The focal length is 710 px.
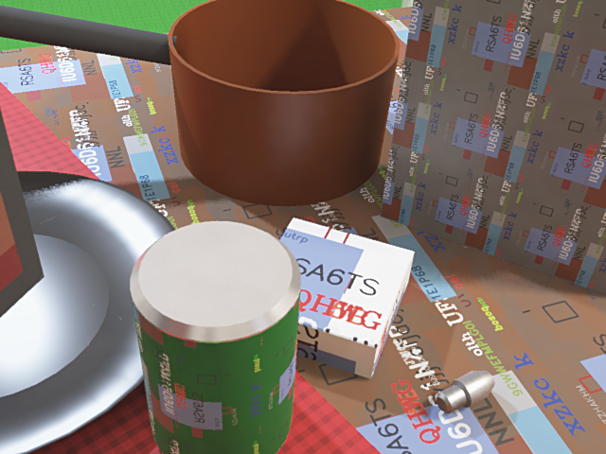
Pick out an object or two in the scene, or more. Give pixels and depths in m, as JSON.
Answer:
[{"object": "box", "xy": [346, 294], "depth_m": 0.412}, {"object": "plug", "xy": [466, 391], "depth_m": 0.382}, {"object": "can", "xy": [218, 338], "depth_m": 0.281}, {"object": "pot", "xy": [258, 124], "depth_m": 0.473}]

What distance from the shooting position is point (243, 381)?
30.1 centimetres

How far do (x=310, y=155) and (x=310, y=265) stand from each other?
95mm

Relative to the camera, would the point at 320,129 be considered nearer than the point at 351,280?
No

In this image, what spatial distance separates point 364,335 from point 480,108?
6.16 inches

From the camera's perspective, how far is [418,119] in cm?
45.4

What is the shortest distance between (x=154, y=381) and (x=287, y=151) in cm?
21.8

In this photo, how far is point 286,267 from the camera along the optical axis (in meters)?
0.309

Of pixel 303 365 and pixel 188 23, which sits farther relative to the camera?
pixel 188 23

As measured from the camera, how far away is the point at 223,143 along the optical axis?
0.494 meters

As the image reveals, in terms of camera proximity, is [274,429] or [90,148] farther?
[90,148]

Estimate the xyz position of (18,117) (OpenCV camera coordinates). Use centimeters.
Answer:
(-23.9, -9.2, 59.2)

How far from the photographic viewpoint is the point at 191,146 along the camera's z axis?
0.523 meters

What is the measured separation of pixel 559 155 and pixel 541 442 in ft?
0.546

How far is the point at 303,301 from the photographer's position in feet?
1.334

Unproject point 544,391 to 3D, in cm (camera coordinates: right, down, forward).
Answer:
(13.8, 9.3, 40.2)

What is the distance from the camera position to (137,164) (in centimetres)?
55.0

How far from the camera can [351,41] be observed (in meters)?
0.586
